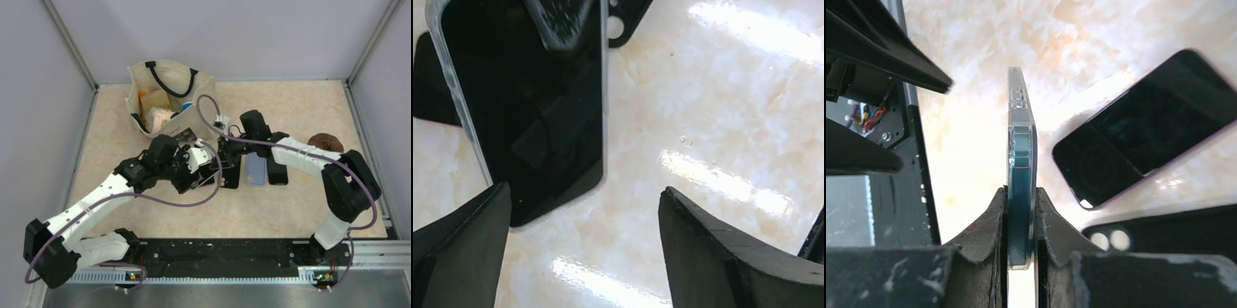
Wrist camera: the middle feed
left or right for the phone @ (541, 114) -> Left.
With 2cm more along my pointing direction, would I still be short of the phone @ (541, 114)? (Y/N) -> Y.
